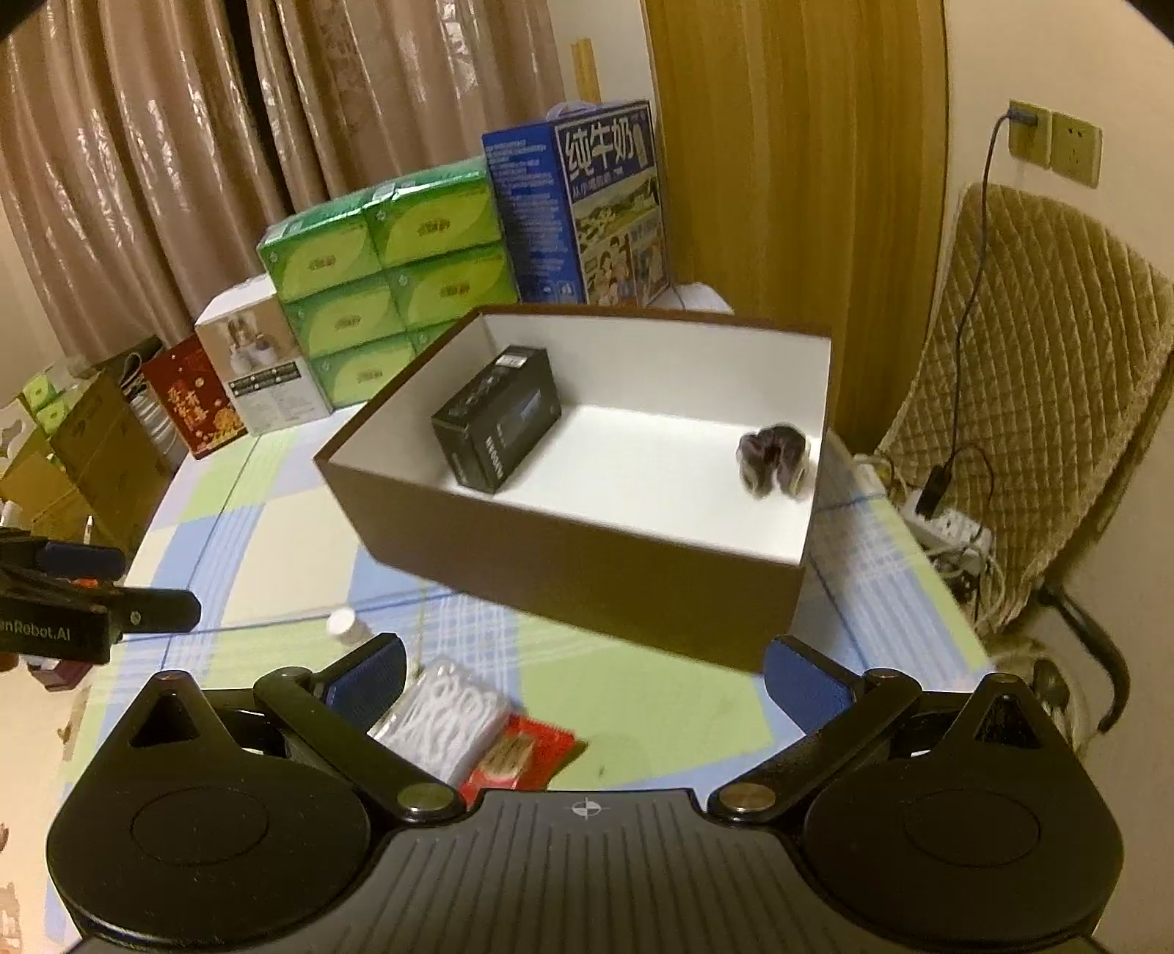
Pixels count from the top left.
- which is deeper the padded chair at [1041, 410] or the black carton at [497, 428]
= padded chair
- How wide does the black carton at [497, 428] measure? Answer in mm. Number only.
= 87
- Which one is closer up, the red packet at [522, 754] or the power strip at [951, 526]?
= red packet
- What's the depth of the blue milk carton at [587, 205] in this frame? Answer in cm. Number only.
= 52.2
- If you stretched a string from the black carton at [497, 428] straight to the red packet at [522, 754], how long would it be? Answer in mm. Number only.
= 273
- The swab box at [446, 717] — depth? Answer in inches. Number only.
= 12.1
